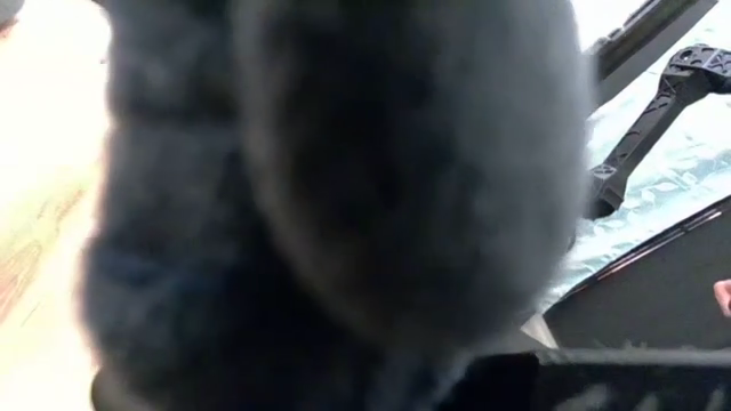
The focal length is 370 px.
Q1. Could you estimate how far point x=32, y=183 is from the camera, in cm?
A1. about 24.0 cm

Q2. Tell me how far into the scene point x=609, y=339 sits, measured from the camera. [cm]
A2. about 194.1 cm

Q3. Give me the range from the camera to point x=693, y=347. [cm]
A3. about 167.3 cm

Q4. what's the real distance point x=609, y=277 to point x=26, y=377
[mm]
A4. about 2381 mm

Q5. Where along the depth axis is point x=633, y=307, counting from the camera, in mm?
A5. about 1891 mm

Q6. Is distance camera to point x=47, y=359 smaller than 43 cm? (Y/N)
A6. Y

